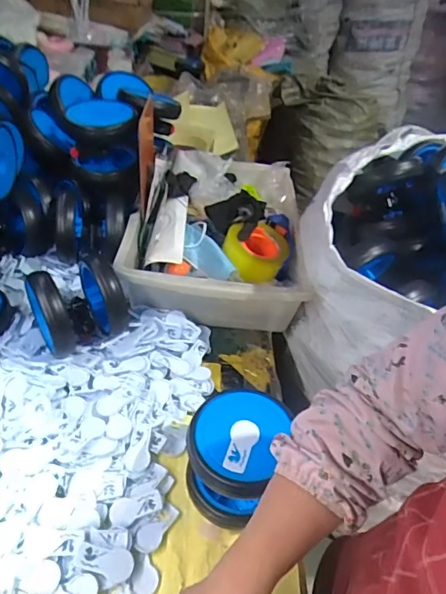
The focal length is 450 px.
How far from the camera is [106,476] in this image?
0.578 m

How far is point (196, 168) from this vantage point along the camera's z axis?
1.014 metres

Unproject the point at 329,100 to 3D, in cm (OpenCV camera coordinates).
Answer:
(48.2, -89.1, 204.0)

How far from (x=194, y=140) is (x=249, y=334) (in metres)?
0.649

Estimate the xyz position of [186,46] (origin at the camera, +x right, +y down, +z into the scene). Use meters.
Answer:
(-0.186, -1.291, 2.318)

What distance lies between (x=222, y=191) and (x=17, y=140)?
0.394 meters

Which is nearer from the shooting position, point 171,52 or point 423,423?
point 423,423

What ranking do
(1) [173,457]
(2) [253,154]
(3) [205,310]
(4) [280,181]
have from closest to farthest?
1. (1) [173,457]
2. (3) [205,310]
3. (4) [280,181]
4. (2) [253,154]

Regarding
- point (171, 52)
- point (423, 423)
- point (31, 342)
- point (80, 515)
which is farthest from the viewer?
point (171, 52)

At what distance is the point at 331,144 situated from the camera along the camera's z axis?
2.027 meters

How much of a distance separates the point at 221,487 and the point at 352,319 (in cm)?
29.6

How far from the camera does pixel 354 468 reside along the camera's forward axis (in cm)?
34.9

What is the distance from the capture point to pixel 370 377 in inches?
14.26

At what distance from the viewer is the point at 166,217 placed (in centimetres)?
87.0

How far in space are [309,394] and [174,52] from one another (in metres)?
2.075

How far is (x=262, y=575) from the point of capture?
0.330 metres

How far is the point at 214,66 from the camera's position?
2.073 meters

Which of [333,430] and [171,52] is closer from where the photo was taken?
[333,430]

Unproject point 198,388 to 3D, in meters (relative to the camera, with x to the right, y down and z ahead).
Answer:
(-0.038, 0.144, 0.705)

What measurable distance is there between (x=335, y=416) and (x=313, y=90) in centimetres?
205.4

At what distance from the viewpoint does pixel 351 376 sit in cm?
37.6

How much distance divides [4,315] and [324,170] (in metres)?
1.659

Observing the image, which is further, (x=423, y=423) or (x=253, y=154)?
(x=253, y=154)
